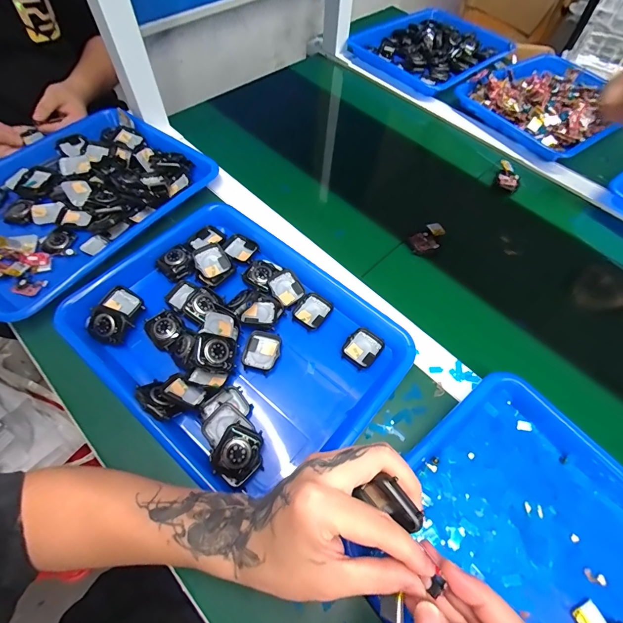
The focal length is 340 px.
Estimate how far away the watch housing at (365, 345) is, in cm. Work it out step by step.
Opposite edges: (373, 333), (352, 362)
Real size ~ 4.0 cm
Size in the image = sqrt((373 - 352)**2 + (362 - 333)**2) = 36 px
Depth = focal length * real size / size in the image = 340 * 4.0 / 36 = 37.8 cm
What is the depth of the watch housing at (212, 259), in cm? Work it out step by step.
Opposite edges: (196, 269), (226, 254)
Real size ~ 4.3 cm
Size in the image = sqrt((226 - 196)**2 + (269 - 254)**2) = 34 px
Depth = focal length * real size / size in the image = 340 * 4.3 / 34 = 43.0 cm
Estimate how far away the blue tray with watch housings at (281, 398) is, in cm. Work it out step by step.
Opposite edges: (153, 239), (346, 447)
Real size ~ 31.5 cm
Size in the image = sqrt((346 - 153)**2 + (447 - 239)**2) = 284 px
Depth = focal length * real size / size in the image = 340 * 31.5 / 284 = 37.7 cm
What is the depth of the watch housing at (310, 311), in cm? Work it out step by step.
Opposite edges: (322, 297), (301, 324)
Real size ~ 4.1 cm
Size in the image = sqrt((322 - 301)**2 + (324 - 297)**2) = 34 px
Depth = focal length * real size / size in the image = 340 * 4.1 / 34 = 41.0 cm
